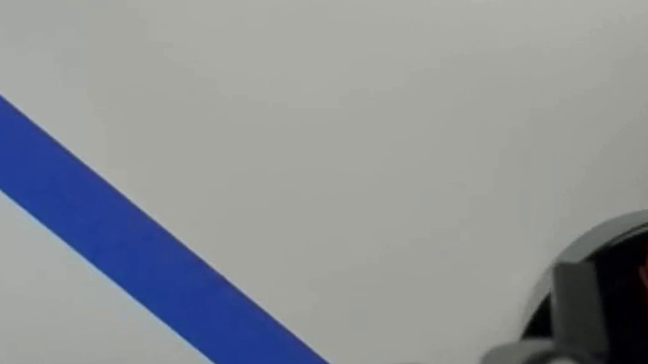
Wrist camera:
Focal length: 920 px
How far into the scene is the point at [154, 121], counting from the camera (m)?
It's 0.309 metres away.
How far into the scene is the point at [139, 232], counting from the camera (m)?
It's 0.311 metres away.
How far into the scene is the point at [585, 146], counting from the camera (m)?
It's 0.280 metres away.
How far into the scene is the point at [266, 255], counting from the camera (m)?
It's 0.302 metres away.
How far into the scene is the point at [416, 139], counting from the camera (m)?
It's 0.291 metres away.
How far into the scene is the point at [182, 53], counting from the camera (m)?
It's 0.306 metres away.
